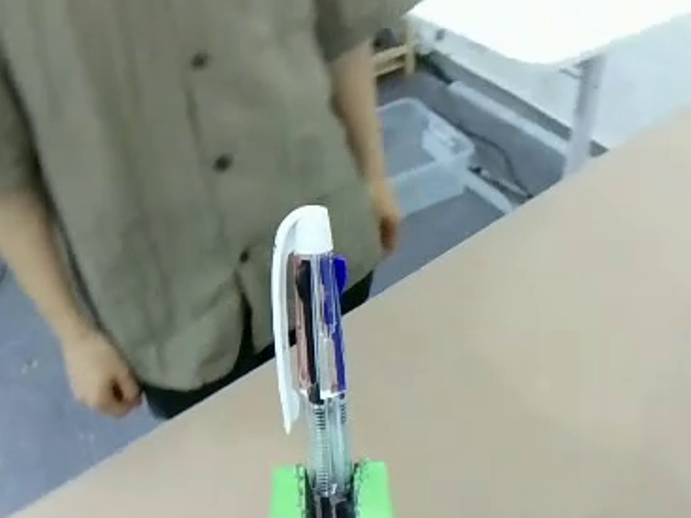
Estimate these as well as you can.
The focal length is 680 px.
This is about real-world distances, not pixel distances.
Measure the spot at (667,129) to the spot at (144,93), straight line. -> 51.2 centimetres
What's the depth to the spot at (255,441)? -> 43.6 centimetres
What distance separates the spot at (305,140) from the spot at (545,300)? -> 24.1 centimetres
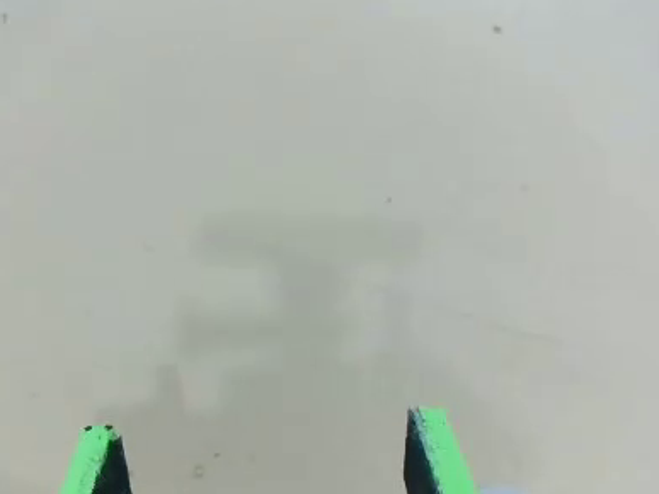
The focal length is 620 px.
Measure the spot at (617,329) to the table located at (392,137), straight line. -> 11.8 centimetres
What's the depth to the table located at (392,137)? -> 22.3 centimetres
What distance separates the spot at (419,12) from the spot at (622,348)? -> 15.4 centimetres
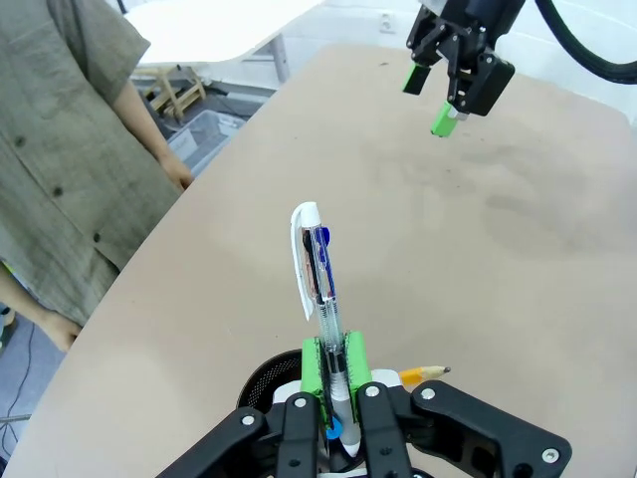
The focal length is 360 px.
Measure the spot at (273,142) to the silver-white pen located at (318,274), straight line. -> 34.2 centimetres
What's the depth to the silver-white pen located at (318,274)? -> 12.4 centimetres
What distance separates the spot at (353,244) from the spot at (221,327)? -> 14.8 centimetres
